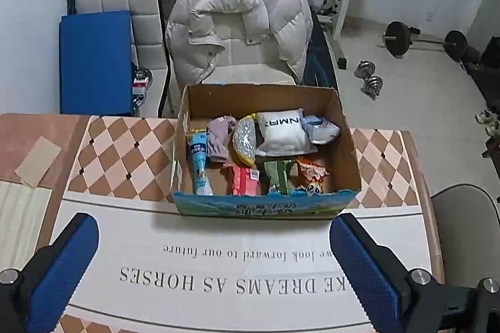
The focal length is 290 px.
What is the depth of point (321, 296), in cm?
43.0
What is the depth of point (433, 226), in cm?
47.9
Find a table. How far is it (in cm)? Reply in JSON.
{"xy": [126, 150], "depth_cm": 62.8}
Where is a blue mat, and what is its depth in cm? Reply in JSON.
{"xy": [95, 61], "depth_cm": 101.0}
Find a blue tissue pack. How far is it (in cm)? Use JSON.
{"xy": [322, 132], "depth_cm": 54.3}
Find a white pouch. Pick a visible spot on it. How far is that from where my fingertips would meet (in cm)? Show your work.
Where the fingertips would meet: pixel (212, 206), depth: about 13.1 cm
White pouch: pixel (279, 129), depth: about 57.3 cm
Forward = object depth - fingertip depth = 57.3 - 13.1 = 44.2 cm
Right of the fingertips: about 13.4 cm
Down from the fingertips: about -3.7 cm
Straight-line distance = sqrt(forward^2 + right^2 + down^2) = sqrt(44.2^2 + 13.4^2 + (-3.7)^2) = 46.3 cm
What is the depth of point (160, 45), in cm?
114.3
